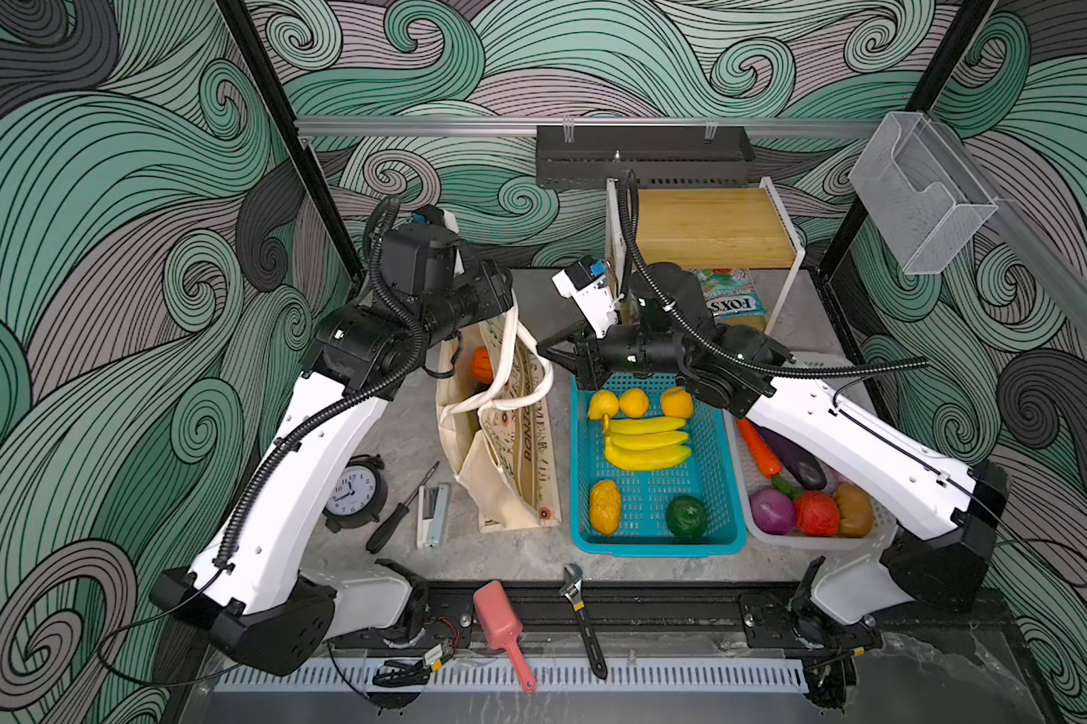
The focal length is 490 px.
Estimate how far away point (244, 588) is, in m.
0.365
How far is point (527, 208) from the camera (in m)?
1.148
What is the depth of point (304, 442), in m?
0.395
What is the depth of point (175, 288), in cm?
71.1
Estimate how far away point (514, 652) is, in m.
0.723
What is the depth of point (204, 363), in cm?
76.8
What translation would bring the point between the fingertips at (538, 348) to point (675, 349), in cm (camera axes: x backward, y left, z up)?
11.7, -15.4, 0.8
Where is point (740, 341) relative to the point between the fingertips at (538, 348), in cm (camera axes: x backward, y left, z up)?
15.2, -21.1, 1.9
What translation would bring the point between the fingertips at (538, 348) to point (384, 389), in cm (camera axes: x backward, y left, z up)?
24.0, 11.0, -1.5
